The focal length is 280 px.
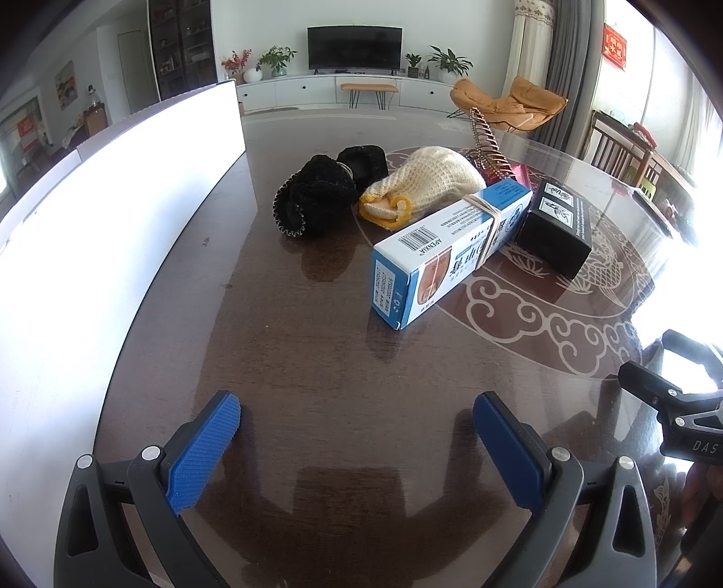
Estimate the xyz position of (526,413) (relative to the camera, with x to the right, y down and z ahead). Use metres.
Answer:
(0.084, 0.052, 0.113)

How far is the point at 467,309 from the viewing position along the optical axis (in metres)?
0.15

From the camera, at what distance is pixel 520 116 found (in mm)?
1262

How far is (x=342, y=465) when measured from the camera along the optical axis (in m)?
0.10

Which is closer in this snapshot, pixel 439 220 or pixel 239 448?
pixel 239 448

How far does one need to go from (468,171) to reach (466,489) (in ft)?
0.66

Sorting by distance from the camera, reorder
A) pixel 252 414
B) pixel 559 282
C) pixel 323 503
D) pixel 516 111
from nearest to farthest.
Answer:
1. pixel 323 503
2. pixel 252 414
3. pixel 559 282
4. pixel 516 111

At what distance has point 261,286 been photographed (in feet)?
0.52

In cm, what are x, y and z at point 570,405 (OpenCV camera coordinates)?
(11.7, 5.4, 11.2)

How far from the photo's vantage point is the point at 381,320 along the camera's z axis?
146 millimetres

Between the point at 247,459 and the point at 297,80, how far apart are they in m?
2.84

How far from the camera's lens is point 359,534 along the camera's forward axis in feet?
0.27

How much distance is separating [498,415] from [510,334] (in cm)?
6.7

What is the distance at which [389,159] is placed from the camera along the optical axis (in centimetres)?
27.1

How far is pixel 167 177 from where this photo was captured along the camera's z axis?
0.535ft

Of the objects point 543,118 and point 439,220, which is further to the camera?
point 543,118

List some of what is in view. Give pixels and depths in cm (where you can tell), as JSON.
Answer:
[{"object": "black fuzzy scrunchie", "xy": [326, 190], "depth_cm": 15.9}, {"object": "cream knitted pouch", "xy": [434, 181], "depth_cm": 17.7}, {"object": "black box", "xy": [556, 226], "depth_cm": 15.6}, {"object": "bright white box wall", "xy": [113, 204]}]

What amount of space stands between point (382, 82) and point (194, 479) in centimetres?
273.3
